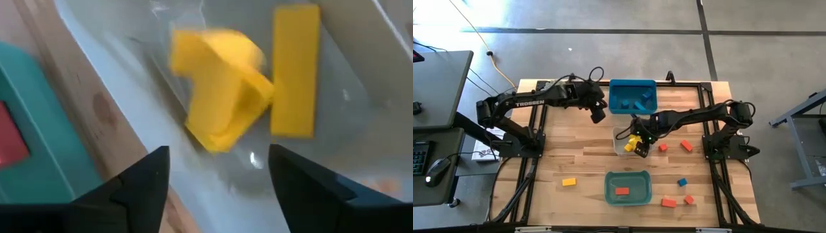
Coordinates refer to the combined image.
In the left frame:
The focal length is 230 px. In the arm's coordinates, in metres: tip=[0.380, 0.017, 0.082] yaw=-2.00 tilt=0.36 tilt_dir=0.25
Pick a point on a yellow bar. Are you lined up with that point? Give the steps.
Yellow bar: pixel (295, 71)
Where the gripper would land: (231, 135)
Offset right in the image ≈ 0.042 m
Offset up in the image ≈ 0.045 m
Image right, in the arm's axes = (cos(yaw), sin(yaw)) = (cos(-2.00), sin(-2.00)) = (-0.416, -0.909)
Image up, in the arm's axes = (-sin(yaw), cos(yaw)) = (0.909, -0.416)
Move = offset right × image right + offset up × image up = 0.042 × (-0.416, -0.909) + 0.045 × (0.909, -0.416) = (0.023, -0.057) m
Target = tip + move = (0.380, 0.017) + (0.023, -0.057) = (0.403, -0.040) m
Distance to move = √(0.023² + (-0.057)²) = 0.061 m
Lined up (within 0.02 m)? 0.061 ≥ 0.02, so no
